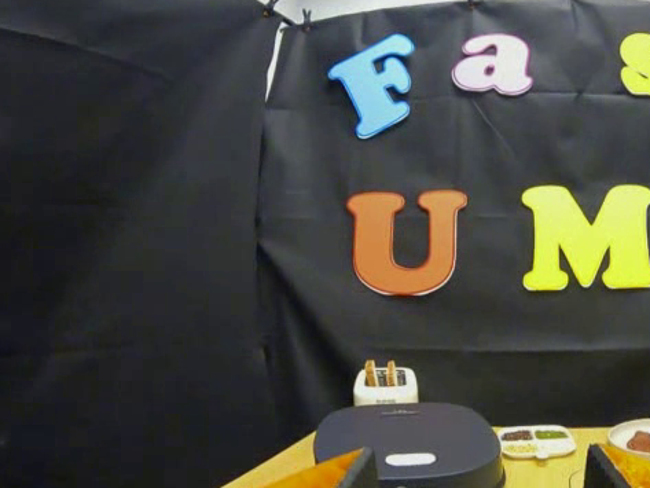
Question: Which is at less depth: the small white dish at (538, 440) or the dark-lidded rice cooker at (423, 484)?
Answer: the dark-lidded rice cooker

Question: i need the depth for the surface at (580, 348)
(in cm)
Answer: 83.3 cm

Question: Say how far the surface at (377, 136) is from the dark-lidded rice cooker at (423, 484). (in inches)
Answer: 38.4 in

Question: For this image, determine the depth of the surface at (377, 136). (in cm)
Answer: 113.5 cm

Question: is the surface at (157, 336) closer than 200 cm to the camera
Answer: yep

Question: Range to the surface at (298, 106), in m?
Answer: 1.210 m

